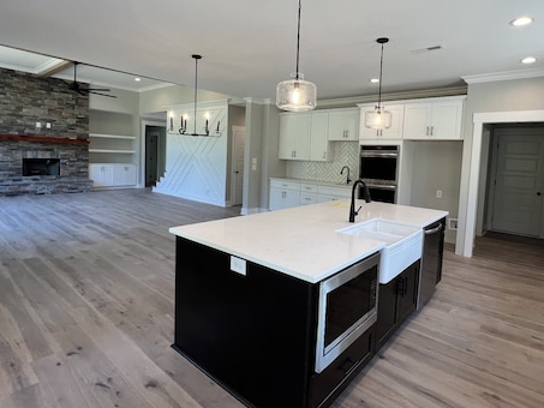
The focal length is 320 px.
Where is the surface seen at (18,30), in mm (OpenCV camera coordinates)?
(-2600, -1809, 3348)

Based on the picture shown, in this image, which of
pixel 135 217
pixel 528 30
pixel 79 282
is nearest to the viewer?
pixel 528 30

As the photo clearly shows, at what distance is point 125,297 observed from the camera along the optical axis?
327 cm

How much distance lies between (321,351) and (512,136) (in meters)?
6.46

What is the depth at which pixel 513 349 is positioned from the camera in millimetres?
2436

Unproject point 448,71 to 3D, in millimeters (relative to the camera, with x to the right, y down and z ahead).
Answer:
(2375, -1793, 4004)

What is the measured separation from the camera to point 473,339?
8.48ft

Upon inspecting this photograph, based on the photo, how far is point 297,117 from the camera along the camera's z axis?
6.77 meters

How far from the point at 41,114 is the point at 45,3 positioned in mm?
7718

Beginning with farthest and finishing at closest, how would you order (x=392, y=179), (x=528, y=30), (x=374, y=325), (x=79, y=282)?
(x=392, y=179) → (x=79, y=282) → (x=528, y=30) → (x=374, y=325)

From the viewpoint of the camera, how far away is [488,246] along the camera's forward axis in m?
5.19

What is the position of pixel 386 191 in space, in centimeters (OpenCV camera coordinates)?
(195, -24, 532)

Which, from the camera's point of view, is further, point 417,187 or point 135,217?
point 135,217

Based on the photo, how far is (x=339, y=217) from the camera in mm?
2831

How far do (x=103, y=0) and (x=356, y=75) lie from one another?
3.21 metres

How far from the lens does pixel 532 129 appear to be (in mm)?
5616

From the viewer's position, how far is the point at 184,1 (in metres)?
2.48

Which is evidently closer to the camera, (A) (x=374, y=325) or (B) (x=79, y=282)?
(A) (x=374, y=325)

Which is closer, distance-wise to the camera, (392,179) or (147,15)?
(147,15)

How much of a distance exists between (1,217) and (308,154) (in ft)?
19.5

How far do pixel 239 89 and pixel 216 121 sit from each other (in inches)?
97.9

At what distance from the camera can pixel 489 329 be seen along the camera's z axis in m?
2.72

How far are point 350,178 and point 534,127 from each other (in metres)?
3.56
